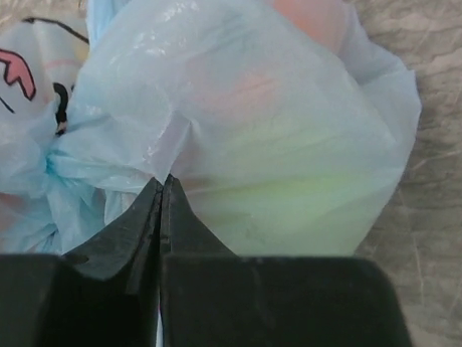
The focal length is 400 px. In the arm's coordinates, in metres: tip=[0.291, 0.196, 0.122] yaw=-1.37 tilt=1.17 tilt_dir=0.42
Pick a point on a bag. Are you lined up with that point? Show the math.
Bag: pixel (234, 79)
Where the gripper would land if lowered vertically: (253, 206)
Offset right in the image ≈ 0.025 m (as if seen from straight overhead; perspective puts the point's pixel left of the landing spot)
Offset up in the image ≈ 0.043 m
Image right, in the arm's axes = (cos(yaw), sin(yaw)) = (cos(-1.37), sin(-1.37)) = (0.199, -0.980)
Image up, in the arm's axes = (-sin(yaw), cos(yaw)) = (0.980, 0.199)
Move = offset right * image right + offset up * image up = 0.025 * (0.199, -0.980) + 0.043 * (0.980, 0.199) = (0.047, -0.016) m
Goal = tip + move = (0.291, 0.196) + (0.047, -0.016) = (0.338, 0.180) m
Length of the move = sqrt(0.047^2 + (-0.016)^2) = 0.050 m
Lined up (within 0.02 m)? 0.050 >= 0.02, so no
